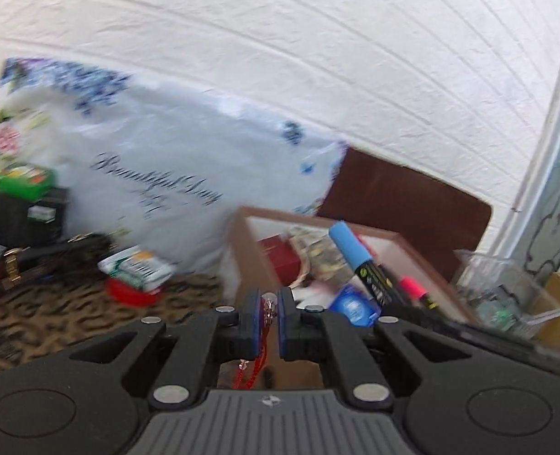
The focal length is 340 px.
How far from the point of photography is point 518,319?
0.47 m

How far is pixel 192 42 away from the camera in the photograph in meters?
0.36

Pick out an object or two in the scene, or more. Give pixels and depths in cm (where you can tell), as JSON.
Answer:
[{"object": "black belt", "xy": [60, 253], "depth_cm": 32.0}, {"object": "patterned cloth", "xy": [24, 328], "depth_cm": 26.7}, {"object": "green packet", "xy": [136, 274], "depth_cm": 38.0}, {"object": "red string", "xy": [256, 366]}, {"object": "box", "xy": [250, 251], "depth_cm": 39.2}]

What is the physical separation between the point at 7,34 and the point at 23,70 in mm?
60

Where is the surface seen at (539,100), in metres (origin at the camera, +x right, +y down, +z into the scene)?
(0.716, -0.336, 0.680)

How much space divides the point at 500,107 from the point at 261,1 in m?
0.59

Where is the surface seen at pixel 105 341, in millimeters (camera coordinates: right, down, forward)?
(-46, 31, 79)

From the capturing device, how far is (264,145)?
436 millimetres

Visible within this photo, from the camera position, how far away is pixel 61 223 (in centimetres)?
35.3

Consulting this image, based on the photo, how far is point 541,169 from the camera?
77.5 centimetres

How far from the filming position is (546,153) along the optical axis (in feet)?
2.48

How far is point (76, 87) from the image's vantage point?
0.31 m

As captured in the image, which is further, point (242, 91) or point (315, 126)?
point (315, 126)

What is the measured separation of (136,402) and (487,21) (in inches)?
30.82

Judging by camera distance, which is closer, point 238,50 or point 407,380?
point 407,380

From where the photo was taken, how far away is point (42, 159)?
1.143 ft

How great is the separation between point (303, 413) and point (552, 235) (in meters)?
1.50

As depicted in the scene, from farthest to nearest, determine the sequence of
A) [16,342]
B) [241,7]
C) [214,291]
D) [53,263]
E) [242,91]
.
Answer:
[214,291], [242,91], [241,7], [53,263], [16,342]
